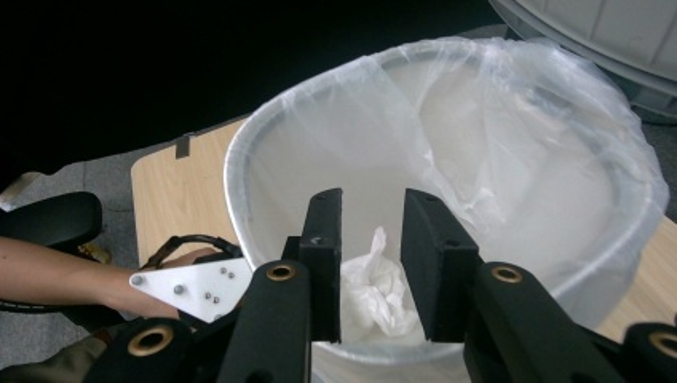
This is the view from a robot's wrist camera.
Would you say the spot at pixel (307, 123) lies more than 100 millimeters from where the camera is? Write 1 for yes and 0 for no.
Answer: 1
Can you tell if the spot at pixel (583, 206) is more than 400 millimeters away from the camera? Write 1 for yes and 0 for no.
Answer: 0
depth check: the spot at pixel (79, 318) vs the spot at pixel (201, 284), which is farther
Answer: the spot at pixel (79, 318)
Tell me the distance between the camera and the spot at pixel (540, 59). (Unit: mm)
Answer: around 202 millimeters
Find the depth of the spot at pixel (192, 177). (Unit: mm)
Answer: around 522 millimeters
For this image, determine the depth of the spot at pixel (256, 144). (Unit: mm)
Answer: around 215 millimeters
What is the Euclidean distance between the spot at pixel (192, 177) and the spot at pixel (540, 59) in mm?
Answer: around 469 millimeters
